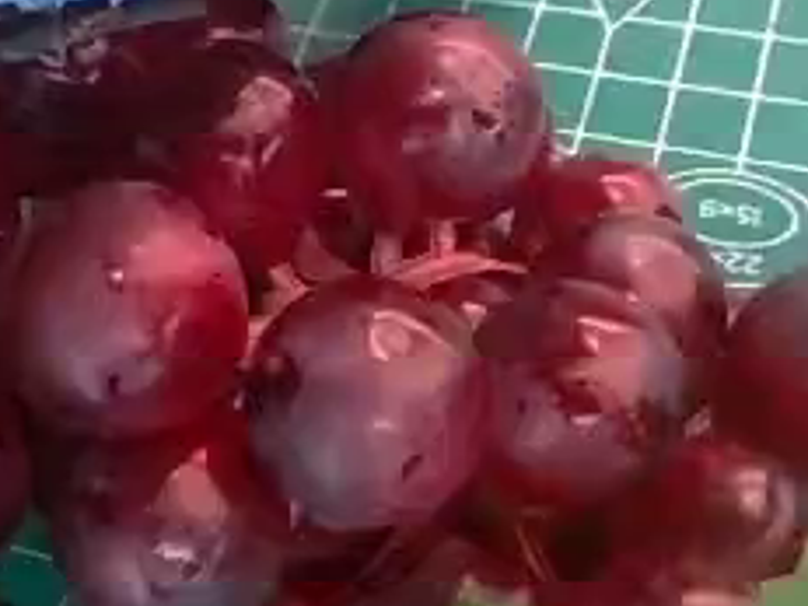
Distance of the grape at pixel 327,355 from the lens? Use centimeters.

10.8 centimeters

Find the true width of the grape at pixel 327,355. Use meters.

0.018 meters

